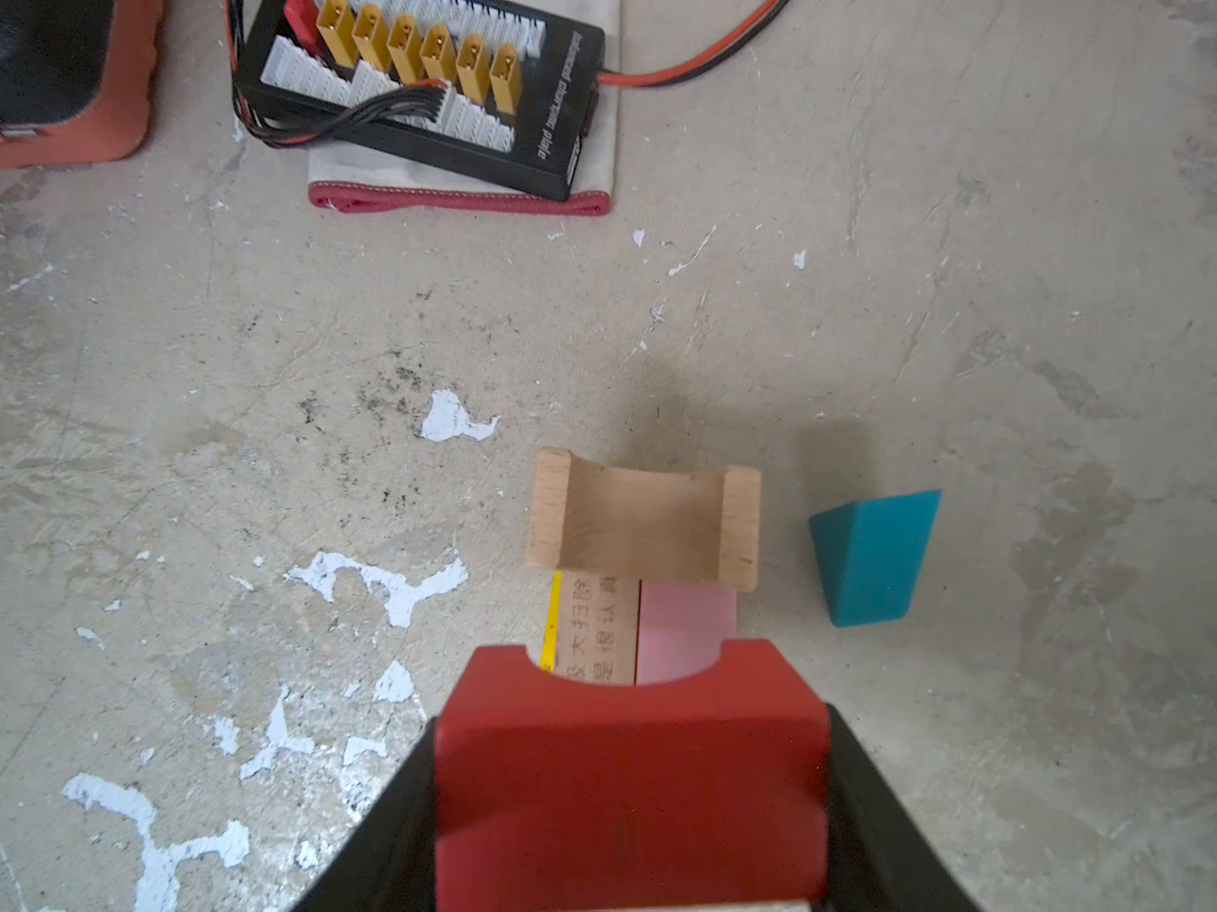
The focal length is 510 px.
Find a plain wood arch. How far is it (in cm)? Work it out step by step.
Position in the image: (643, 517)
Endpoints: (531, 509), (759, 531)
Apparent size = √((759 - 531)² + (531 - 509)²) = 229 px
Actual size ≈ 5.8 cm
Distance = focal length · actual size / apparent size = 510 · 5.8 / 229 = 12.9 cm
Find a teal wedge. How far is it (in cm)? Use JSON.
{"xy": [871, 557], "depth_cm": 17.8}
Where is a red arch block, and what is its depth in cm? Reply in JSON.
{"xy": [630, 796], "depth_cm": 7.5}
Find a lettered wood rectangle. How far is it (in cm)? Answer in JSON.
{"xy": [595, 631], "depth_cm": 15.4}
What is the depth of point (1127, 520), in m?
0.205
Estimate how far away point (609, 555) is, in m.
0.135
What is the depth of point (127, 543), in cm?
20.3
